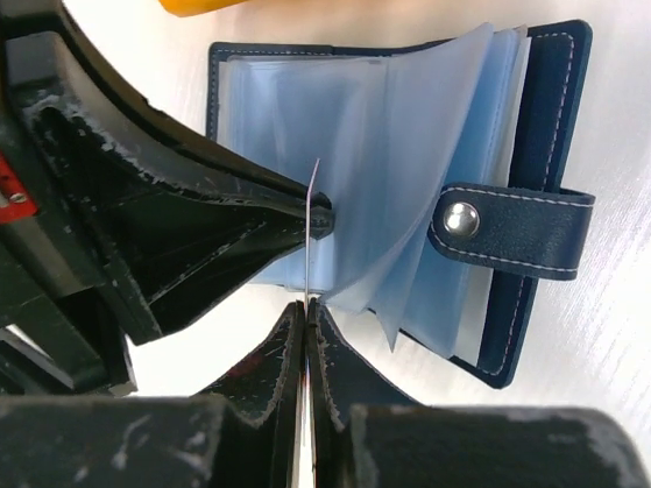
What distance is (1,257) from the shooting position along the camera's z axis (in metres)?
0.092

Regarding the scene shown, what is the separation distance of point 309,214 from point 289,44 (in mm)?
74

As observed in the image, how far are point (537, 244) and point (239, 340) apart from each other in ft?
0.512

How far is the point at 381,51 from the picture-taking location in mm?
174

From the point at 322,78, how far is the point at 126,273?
0.107 metres

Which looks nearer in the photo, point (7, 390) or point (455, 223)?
point (455, 223)

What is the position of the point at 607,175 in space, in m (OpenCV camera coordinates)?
(0.095, -0.023, 0.153)

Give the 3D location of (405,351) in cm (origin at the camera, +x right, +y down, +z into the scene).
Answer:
(3.4, 4.5, 19.2)

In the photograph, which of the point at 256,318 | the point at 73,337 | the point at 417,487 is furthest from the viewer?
the point at 256,318

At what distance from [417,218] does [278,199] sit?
0.158 feet

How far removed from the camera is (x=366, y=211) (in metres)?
0.170

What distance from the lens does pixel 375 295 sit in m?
0.165

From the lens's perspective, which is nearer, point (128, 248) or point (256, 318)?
point (128, 248)

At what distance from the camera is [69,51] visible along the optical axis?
99 mm

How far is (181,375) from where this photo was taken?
249 millimetres

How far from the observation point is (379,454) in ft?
0.102

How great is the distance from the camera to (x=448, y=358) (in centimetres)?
13.9

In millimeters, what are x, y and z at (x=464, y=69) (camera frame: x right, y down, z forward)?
(40, -50, 132)

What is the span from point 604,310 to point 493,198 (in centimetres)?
7.4

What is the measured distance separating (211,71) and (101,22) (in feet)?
0.270

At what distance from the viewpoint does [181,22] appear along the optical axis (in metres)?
0.215

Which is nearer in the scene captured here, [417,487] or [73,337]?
[417,487]

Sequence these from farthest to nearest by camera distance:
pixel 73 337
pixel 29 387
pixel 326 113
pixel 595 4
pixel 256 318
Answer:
pixel 29 387 > pixel 256 318 > pixel 326 113 > pixel 595 4 > pixel 73 337
